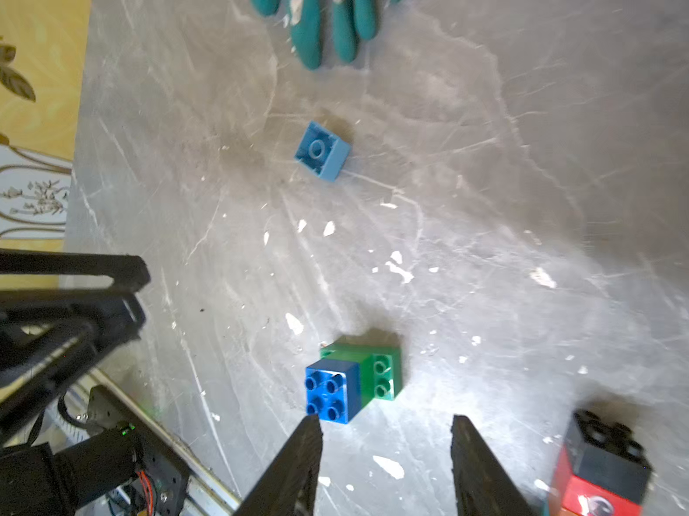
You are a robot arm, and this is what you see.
Looking at the blue brick at (322, 154), how wide is it? No need to be exact.
=> About 38 millimetres
